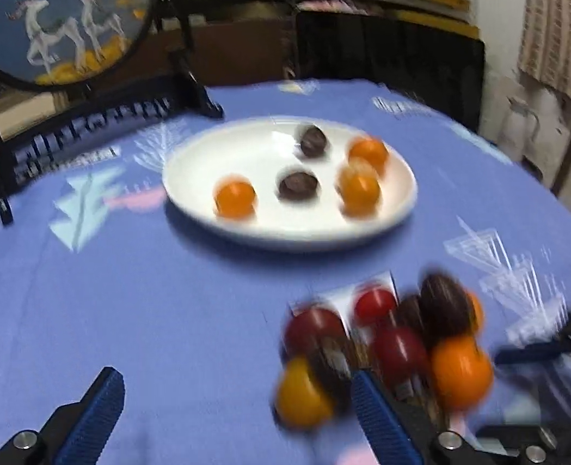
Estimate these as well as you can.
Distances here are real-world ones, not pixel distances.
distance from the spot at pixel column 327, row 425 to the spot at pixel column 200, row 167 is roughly 11.6 in
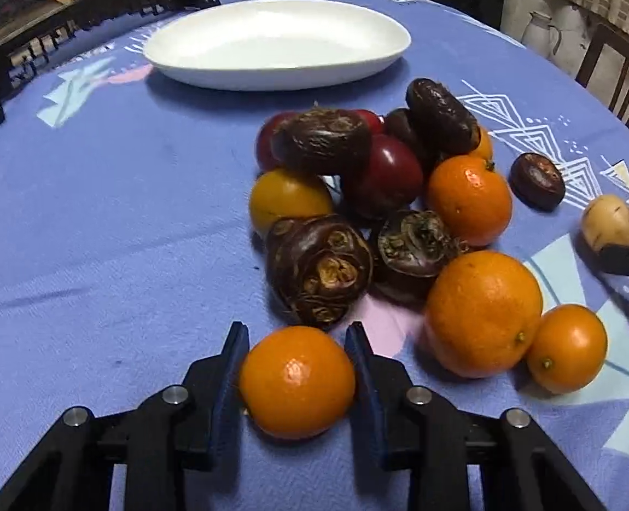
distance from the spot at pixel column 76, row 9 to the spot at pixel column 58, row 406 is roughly 20.6 in
